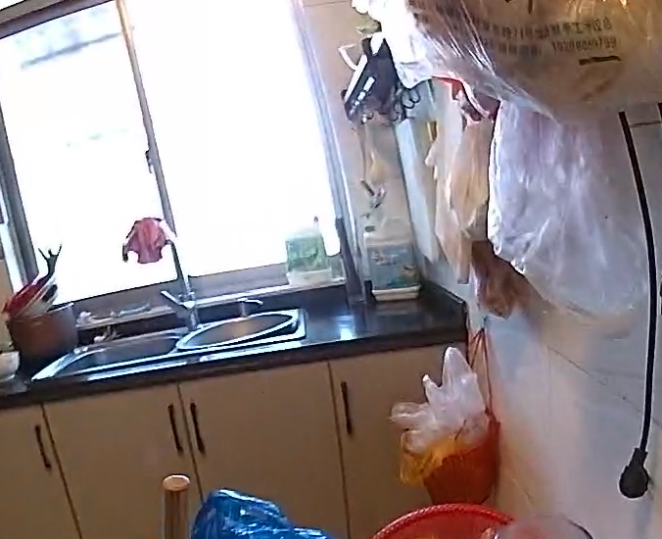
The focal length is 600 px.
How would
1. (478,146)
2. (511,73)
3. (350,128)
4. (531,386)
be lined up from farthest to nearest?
1. (350,128)
2. (531,386)
3. (478,146)
4. (511,73)

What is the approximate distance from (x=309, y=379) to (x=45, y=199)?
123.2 centimetres

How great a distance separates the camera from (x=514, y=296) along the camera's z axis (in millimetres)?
992

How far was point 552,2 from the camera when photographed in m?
0.411

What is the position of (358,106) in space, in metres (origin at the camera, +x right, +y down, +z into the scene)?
(0.099, -0.474, 1.714)

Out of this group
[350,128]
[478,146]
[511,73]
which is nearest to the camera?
[511,73]

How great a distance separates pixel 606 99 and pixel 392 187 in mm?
1324

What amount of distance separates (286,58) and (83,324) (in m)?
1.161

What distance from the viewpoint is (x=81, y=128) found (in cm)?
197.9

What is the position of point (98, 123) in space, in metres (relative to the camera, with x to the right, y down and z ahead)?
(-0.776, -0.544, 1.981)

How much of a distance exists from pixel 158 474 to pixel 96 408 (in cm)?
23.4

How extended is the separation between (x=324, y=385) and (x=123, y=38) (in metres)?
1.391

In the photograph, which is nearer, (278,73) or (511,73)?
(511,73)

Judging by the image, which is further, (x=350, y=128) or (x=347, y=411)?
(x=350, y=128)

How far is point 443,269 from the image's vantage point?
1573 millimetres

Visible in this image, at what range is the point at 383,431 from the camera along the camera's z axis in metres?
1.426

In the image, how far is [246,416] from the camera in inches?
55.43

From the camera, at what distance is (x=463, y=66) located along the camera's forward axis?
510 millimetres

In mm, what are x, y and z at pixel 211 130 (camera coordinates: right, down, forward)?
(-380, -479, 1991)

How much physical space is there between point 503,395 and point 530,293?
291 mm

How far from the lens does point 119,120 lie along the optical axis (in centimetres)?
198.0

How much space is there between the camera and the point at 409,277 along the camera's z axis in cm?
180.1

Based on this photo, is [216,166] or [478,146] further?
[216,166]
